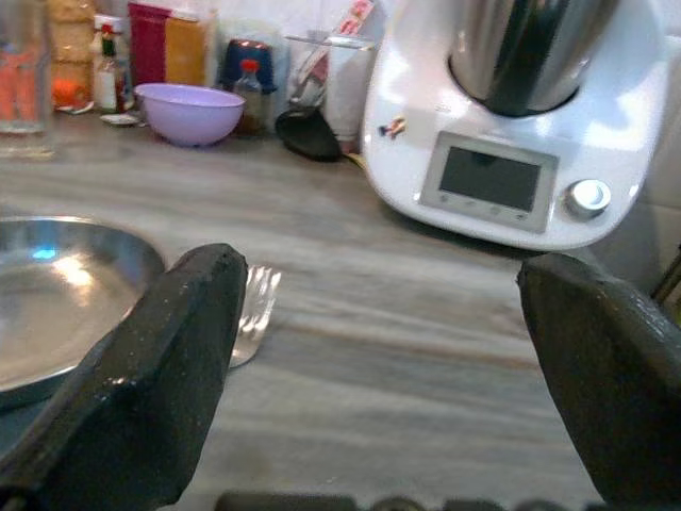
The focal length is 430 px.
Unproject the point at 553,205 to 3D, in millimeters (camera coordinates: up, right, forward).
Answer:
(40, 202, 401)

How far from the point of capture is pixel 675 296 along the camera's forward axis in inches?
23.68

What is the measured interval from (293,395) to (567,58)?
1.341 feet

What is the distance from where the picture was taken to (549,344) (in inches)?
3.51

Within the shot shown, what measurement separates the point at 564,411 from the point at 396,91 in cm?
42.5

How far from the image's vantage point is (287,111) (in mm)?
627

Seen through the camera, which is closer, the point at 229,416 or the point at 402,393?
the point at 229,416

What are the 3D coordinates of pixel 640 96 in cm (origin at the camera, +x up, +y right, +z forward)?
(15.1, 30.1, 42.6)

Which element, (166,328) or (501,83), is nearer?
(166,328)

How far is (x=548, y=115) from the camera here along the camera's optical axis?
1.415 ft

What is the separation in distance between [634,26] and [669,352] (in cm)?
53.0

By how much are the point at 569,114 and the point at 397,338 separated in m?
0.319

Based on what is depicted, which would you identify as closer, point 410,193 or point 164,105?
point 410,193

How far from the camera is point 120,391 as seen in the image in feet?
0.184

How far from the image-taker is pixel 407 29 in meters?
0.483

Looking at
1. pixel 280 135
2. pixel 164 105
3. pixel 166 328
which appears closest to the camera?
pixel 166 328

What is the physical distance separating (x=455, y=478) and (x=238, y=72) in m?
0.612

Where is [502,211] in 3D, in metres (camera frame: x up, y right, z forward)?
(0.035, 0.155, 0.404)

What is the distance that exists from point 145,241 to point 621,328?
24.5cm

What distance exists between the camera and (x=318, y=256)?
0.346 meters

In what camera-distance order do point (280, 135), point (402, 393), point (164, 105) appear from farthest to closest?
point (280, 135) → point (164, 105) → point (402, 393)

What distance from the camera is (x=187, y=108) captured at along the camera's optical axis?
52.3 centimetres

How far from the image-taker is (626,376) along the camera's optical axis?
66mm
